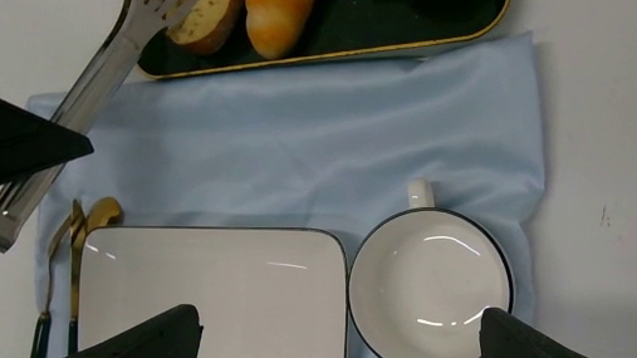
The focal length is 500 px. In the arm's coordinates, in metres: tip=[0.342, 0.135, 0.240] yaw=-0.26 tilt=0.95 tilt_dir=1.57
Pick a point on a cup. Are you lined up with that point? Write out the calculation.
Cup: at (430, 269)
Where the gripper would land if it went straight down: (449, 291)
Offset right in the image ≈ -0.012 m
Offset up in the image ≈ 0.015 m
Image right, in the arm's axes = (cos(yaw), sin(yaw)) = (cos(-0.26), sin(-0.26)) = (0.966, -0.257)
Image up, in the arm's axes = (-sin(yaw), cos(yaw)) = (0.257, 0.966)
Move = offset right · image right + offset up · image up = -0.012 · (0.966, -0.257) + 0.015 · (0.257, 0.966) = (-0.008, 0.018) m
Target = tip + move = (0.342, 0.135) + (-0.008, 0.018) = (0.334, 0.153) m
Distance to move = √((-0.008)² + 0.018²) = 0.01970 m
Lined up (within 0.02 m)? 0.01970 < 0.02, so yes
